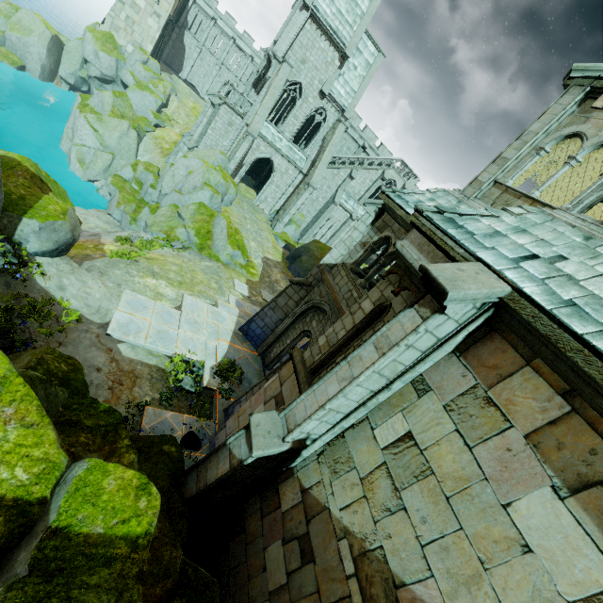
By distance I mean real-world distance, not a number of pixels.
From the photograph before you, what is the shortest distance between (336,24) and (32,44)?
3529 cm

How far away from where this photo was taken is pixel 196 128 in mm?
30359

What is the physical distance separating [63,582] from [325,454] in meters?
4.10

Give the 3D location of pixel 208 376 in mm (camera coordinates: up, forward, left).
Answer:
(-2684, 10805, 3326)

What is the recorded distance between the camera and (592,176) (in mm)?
10094

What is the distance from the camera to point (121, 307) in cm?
1041

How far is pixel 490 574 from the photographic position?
3.34 m

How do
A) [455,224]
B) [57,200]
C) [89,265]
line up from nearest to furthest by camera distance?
[455,224], [57,200], [89,265]

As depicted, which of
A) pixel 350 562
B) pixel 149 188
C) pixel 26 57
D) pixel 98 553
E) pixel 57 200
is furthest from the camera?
pixel 26 57

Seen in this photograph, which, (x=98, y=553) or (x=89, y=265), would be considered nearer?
(x=98, y=553)

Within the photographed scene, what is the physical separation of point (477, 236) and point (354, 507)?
16.0ft

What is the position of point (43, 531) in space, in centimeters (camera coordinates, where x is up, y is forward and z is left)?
(-201, 263, 225)

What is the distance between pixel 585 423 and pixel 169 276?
14.1 m

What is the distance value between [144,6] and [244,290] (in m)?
45.7

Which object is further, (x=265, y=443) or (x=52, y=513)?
(x=265, y=443)

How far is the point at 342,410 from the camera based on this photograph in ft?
17.3

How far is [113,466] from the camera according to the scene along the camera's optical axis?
3.25 meters

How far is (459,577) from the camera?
3.52 metres

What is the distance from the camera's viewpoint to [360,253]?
36.0 ft

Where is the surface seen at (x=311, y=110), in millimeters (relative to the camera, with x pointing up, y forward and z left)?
(18272, 28875, -947)

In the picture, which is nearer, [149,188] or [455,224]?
[455,224]

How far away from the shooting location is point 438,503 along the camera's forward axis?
13.1 feet

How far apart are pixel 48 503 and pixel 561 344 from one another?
5.66m
